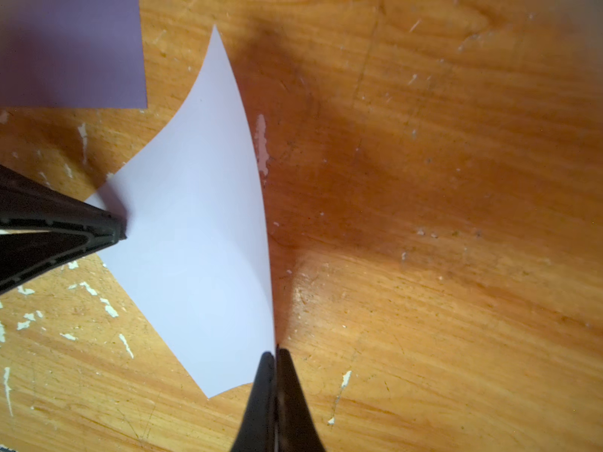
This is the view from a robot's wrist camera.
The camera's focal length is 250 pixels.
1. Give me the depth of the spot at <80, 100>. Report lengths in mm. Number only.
127
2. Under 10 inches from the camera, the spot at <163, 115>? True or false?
True.
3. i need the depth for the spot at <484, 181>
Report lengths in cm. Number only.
13.1
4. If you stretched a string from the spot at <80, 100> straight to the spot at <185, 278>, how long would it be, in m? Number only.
0.110
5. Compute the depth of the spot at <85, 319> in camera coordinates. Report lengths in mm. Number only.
163
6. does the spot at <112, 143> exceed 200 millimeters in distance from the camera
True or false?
False.
